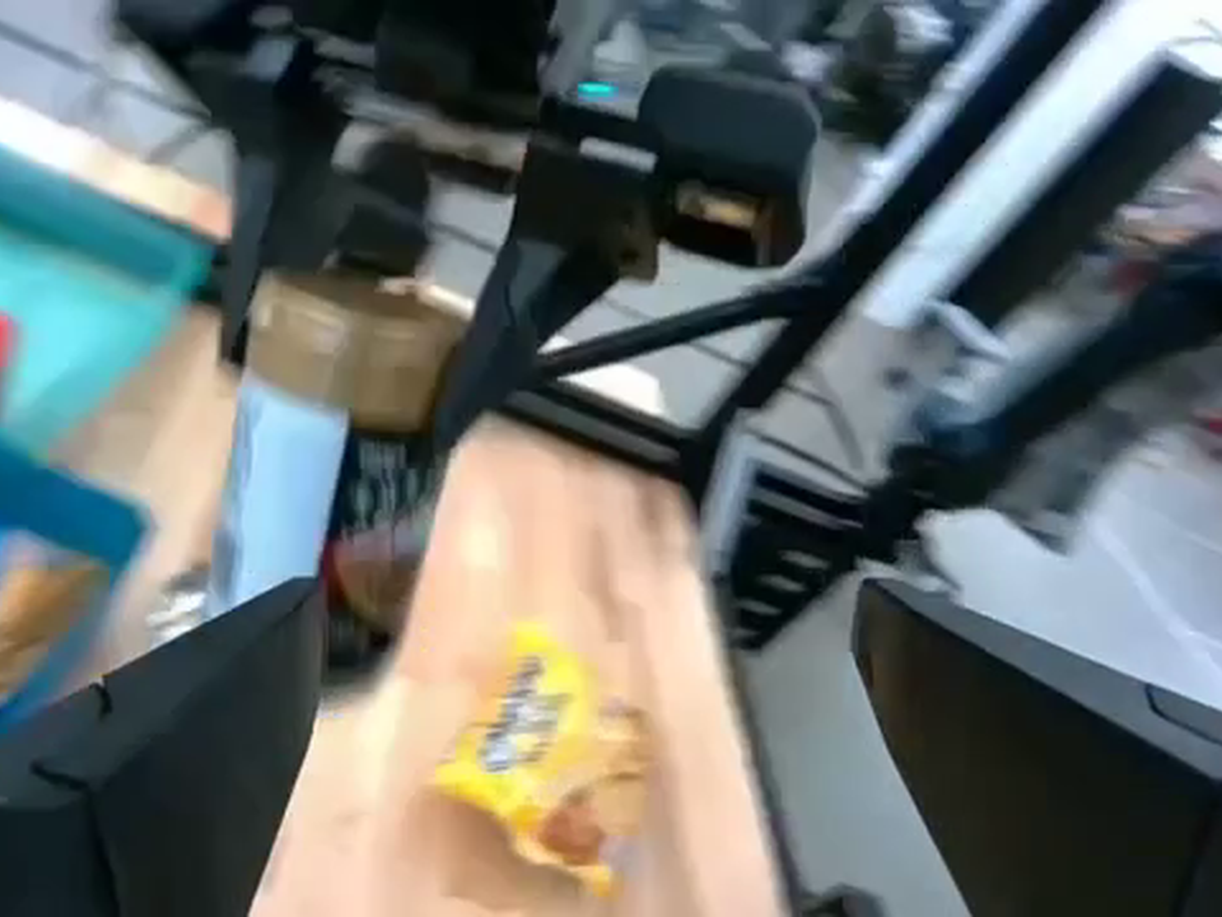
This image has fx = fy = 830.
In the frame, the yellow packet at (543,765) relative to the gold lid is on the right.
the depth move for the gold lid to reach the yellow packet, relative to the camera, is farther
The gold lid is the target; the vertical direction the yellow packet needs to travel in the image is up.
